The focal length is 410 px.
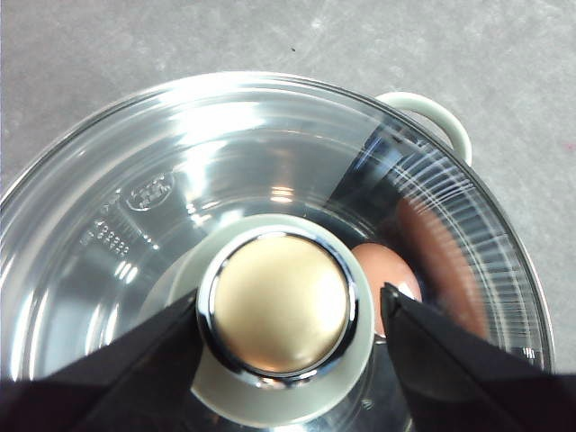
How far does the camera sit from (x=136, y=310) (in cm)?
23.2

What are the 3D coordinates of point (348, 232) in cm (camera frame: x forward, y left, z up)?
(25.5, -3.4, -1.0)

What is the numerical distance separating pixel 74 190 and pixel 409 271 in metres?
0.184

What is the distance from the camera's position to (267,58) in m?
0.384

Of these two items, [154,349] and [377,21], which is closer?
[154,349]

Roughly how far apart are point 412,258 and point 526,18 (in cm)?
35.1

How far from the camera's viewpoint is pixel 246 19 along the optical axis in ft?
1.312

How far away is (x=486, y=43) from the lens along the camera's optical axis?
416 mm

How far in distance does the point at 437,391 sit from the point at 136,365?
0.067 metres

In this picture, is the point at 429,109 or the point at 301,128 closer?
the point at 301,128

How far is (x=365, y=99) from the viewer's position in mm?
214

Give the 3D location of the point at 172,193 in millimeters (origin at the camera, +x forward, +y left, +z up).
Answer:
(218, 65, 12)

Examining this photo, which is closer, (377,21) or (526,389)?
(526,389)

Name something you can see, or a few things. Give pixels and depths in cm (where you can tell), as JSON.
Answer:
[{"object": "glass lid", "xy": [181, 180]}, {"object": "pale green knob", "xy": [281, 301], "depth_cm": 11.8}, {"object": "reddish-brown egg", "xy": [389, 271], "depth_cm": 24.4}]

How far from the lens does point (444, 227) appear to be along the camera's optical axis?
0.214m

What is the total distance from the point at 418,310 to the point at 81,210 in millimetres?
157

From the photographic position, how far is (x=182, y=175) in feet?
0.708

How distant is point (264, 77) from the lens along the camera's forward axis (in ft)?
0.683
